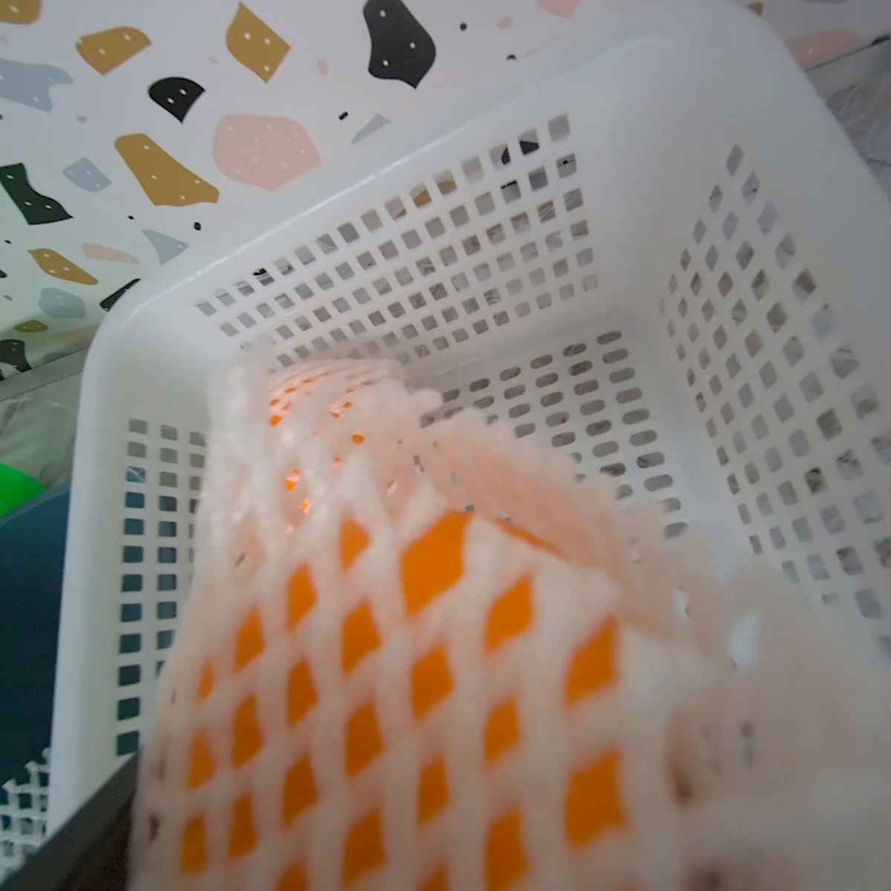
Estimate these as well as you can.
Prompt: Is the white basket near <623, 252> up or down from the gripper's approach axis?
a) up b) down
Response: a

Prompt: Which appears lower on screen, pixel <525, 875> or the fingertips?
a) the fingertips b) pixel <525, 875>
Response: b

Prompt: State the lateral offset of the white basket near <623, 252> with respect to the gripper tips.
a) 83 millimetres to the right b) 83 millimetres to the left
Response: a

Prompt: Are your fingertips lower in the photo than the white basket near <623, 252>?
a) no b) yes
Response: b

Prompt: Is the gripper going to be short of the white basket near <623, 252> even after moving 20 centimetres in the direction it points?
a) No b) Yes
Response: a

